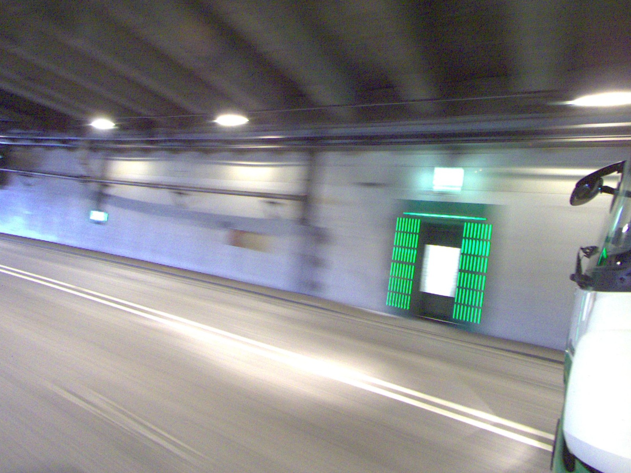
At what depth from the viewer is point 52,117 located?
17.6 metres

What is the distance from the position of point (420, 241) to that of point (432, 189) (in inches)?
50.4

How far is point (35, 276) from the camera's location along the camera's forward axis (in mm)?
8687

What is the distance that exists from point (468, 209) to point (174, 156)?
10.3 metres

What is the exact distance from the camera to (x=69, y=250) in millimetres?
14702

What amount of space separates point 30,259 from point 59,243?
5.98 meters

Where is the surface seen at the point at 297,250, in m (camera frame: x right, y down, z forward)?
(-0.51, 0.40, 11.07)

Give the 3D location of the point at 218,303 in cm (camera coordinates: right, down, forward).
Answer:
(-201, 134, 814)

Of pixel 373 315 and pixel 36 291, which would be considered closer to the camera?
pixel 36 291

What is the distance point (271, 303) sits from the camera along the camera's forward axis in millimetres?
9021

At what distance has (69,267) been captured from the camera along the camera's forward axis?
35.1 ft

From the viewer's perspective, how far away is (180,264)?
13.4 metres

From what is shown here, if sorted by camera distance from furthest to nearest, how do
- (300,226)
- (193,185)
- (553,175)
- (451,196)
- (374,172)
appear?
1. (193,185)
2. (300,226)
3. (374,172)
4. (451,196)
5. (553,175)

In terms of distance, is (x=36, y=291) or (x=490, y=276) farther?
(x=490, y=276)

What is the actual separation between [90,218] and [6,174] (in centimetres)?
628

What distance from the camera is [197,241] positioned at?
13161 millimetres

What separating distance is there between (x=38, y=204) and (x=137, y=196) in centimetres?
607

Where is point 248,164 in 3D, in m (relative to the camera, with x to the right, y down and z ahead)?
(-2.08, -2.15, 12.37)

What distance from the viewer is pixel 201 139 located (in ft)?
43.1

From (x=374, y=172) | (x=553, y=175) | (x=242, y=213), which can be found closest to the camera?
(x=553, y=175)

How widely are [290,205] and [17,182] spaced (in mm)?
14620

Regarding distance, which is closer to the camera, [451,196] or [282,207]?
[451,196]

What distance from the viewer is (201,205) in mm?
13205
